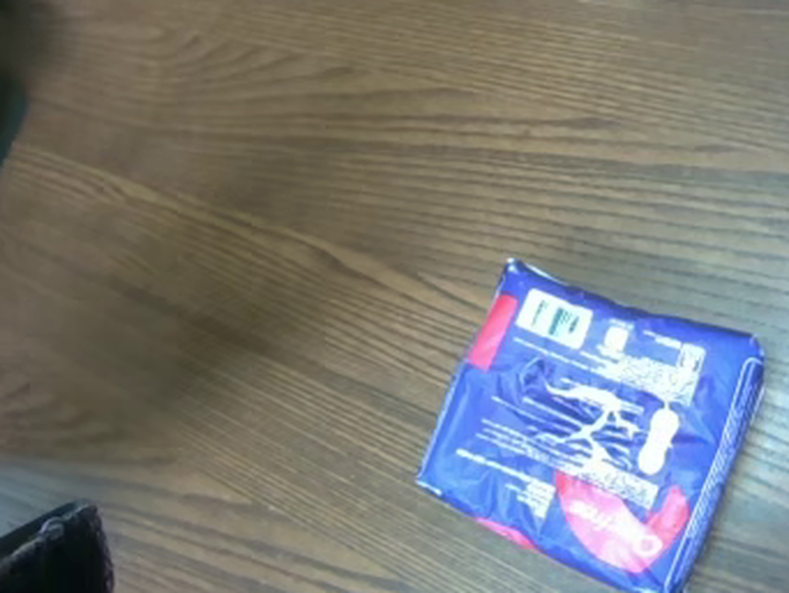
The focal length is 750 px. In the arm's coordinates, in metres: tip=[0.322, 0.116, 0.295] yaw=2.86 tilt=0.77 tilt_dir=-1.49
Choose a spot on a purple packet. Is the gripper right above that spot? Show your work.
Purple packet: at (603, 398)
Spot straight below the gripper: (650, 503)
Gap right in the picture ≈ -0.018 m
Gap up in the picture ≈ 0.045 m
Picture right, in the arm's axes = (cos(yaw), sin(yaw)) = (cos(2.86), sin(2.86)) = (-0.961, 0.278)
Picture up, in the arm's axes = (-sin(yaw), cos(yaw)) = (-0.278, -0.961)
Move = gap right × picture right + gap up × picture up = -0.018 × (-0.961, 0.278) + 0.045 × (-0.278, -0.961) = (0.005, -0.048) m
Target = tip + move = (0.322, 0.116) + (0.005, -0.048) = (0.327, 0.068) m
Distance to move = √(0.005² + (-0.048)²) = 0.048 m
Lined up (within 0.02 m)? 0.048 ≥ 0.02, so no
